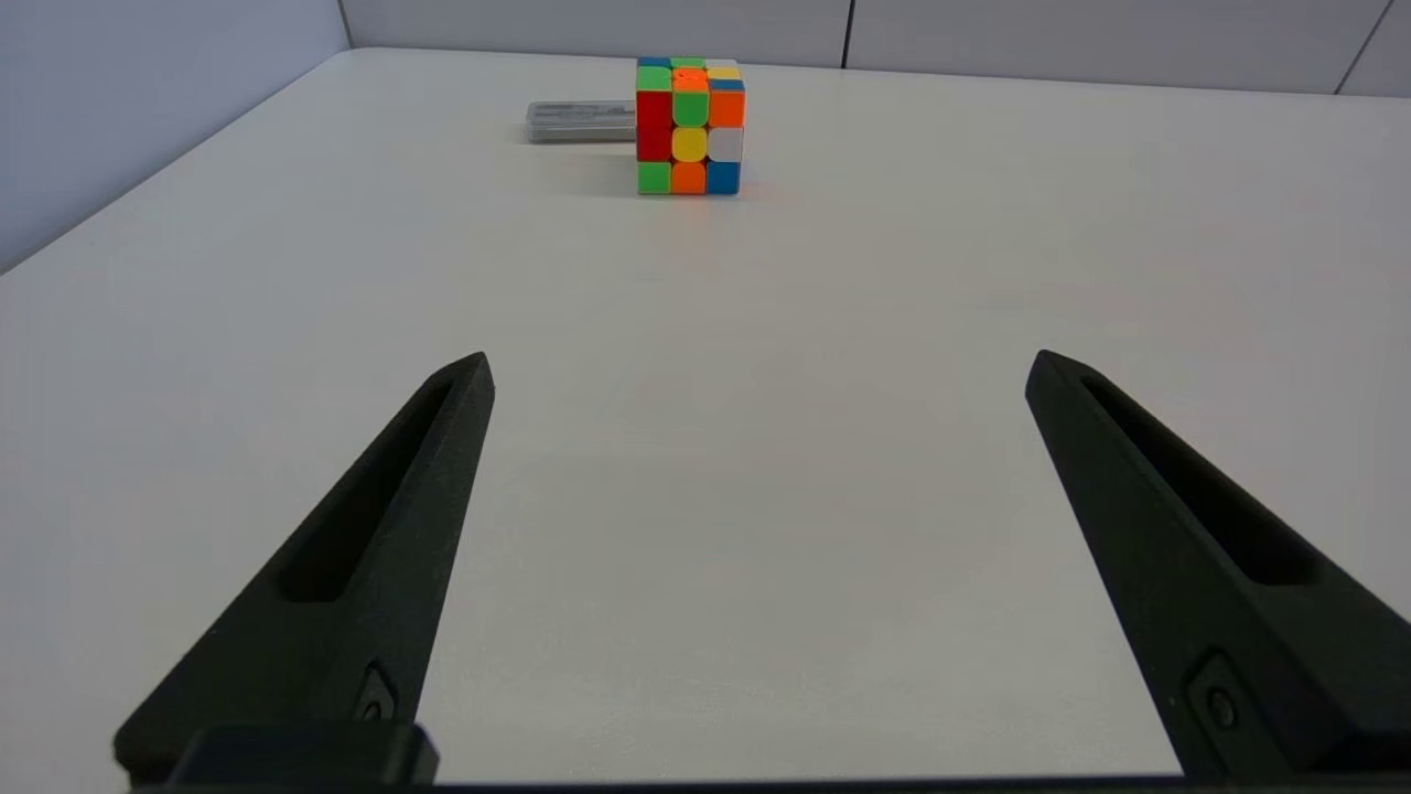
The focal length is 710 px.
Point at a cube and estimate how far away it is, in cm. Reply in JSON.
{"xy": [688, 86], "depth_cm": 35.9}
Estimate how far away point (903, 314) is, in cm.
31.1
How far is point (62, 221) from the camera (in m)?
0.347
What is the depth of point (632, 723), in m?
0.174
